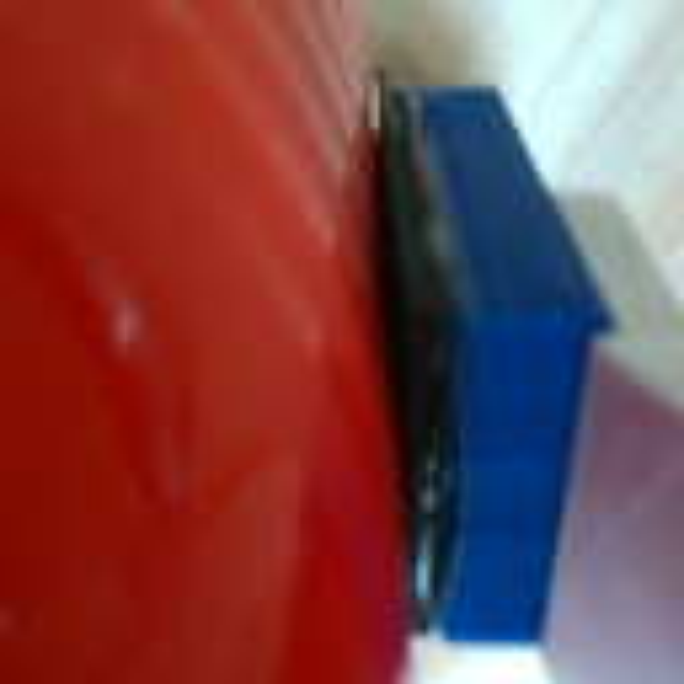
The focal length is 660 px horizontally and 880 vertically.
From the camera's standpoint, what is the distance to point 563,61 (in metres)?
0.295

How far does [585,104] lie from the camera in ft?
1.001

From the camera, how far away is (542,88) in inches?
11.93

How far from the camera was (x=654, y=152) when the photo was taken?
314 millimetres

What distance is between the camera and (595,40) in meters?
0.289

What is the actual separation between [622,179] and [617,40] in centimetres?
5.5

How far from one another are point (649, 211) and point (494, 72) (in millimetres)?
98

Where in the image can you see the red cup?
(189, 350)

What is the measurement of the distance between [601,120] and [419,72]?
8.6 centimetres

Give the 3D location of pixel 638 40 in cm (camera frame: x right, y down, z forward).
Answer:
(12.7, -9.7, 28.7)

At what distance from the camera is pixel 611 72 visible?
29.6cm

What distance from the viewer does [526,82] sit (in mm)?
302

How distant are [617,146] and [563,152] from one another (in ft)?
0.079

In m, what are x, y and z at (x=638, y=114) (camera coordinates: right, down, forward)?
(0.135, -0.077, 0.305)

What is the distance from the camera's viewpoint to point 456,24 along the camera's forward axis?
0.955ft
